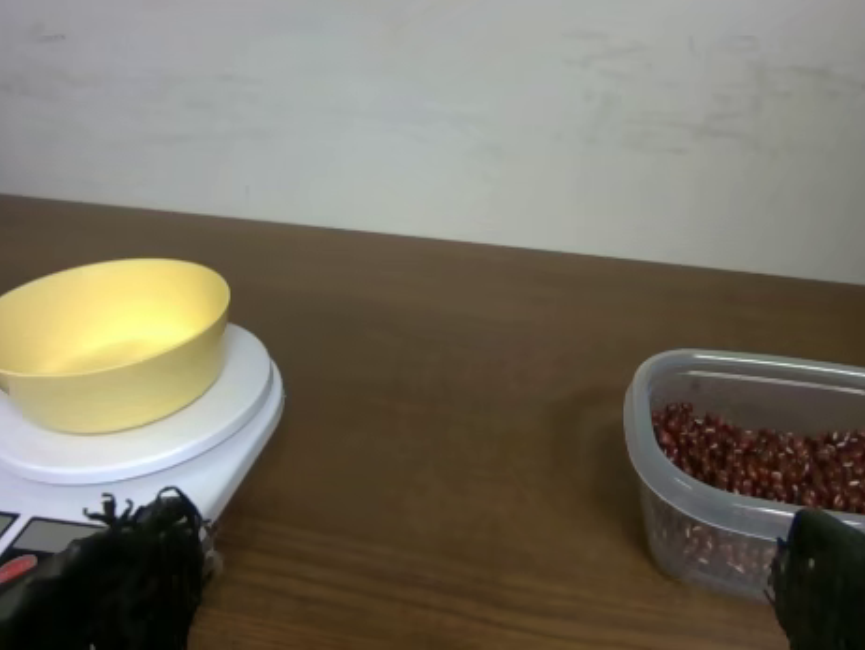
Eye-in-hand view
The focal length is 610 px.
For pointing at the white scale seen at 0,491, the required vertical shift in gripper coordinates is down.
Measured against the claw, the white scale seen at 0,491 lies left.
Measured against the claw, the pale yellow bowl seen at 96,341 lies left.
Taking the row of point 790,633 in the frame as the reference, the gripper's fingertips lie above it.
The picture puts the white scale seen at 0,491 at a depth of 11.3 inches.
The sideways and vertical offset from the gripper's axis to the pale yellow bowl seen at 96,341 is 9.5 inches left and 3.7 inches down.
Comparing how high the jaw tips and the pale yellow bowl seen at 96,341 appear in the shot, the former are lower.
